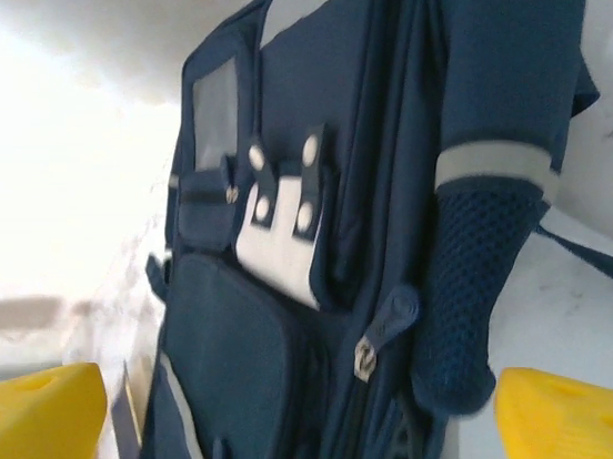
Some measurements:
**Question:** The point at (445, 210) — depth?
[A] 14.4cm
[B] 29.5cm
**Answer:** A

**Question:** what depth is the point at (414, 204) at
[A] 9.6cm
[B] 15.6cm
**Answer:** B

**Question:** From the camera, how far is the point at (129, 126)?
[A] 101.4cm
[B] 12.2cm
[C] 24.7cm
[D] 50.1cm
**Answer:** D

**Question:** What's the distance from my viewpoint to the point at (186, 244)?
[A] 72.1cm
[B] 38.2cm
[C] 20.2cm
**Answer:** B

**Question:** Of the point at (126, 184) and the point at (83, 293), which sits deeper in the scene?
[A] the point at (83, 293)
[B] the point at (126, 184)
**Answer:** A

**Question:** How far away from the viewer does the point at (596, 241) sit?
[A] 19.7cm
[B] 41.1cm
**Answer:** A

